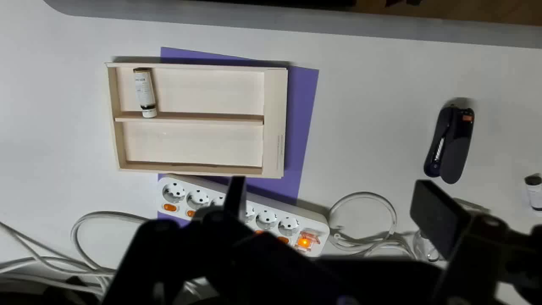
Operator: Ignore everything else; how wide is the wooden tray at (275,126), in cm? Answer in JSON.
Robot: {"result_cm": 18}
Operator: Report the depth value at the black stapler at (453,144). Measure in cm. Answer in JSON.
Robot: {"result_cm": 51}
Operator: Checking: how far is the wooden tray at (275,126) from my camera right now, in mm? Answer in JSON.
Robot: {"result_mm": 527}
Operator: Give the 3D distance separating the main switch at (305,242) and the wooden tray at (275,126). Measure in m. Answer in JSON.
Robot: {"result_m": 0.22}
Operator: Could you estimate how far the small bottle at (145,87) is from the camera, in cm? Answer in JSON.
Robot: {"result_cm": 50}
